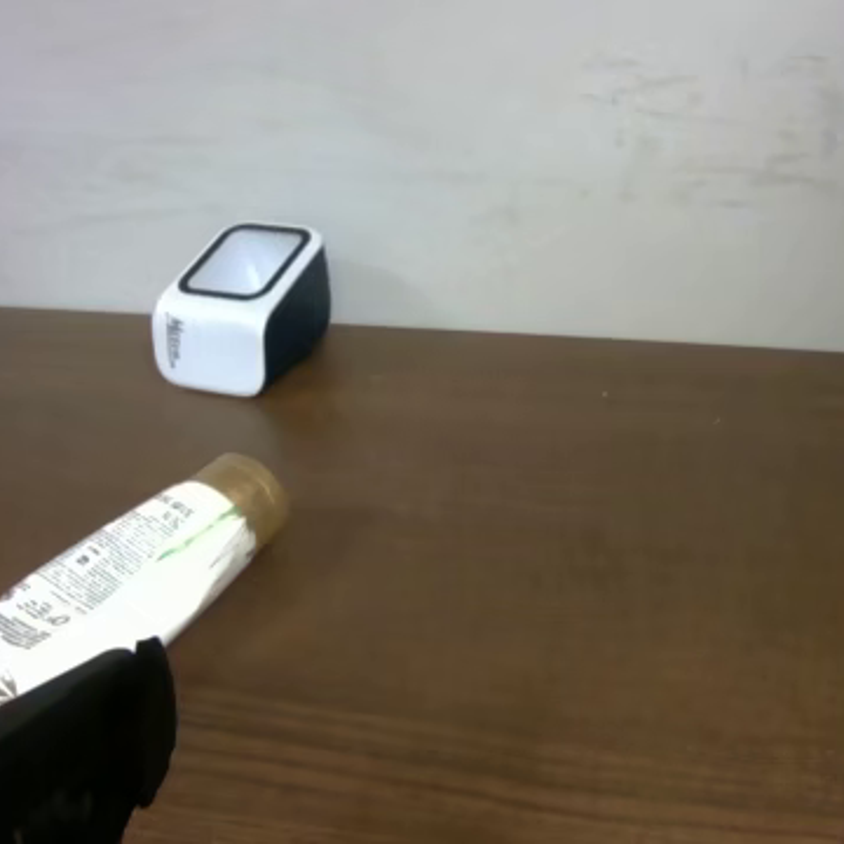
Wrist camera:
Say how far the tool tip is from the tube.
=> about 26.7 cm
